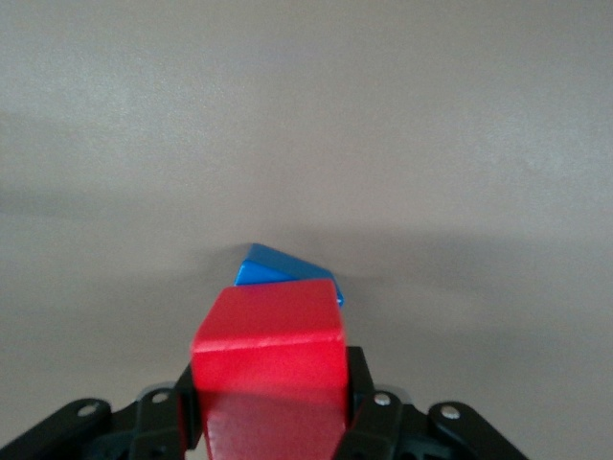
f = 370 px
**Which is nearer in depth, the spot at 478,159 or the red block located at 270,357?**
That's the red block located at 270,357.

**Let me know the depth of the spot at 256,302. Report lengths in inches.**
5.9 inches, roughly.

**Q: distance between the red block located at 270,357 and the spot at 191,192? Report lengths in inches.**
I get 4.8 inches.

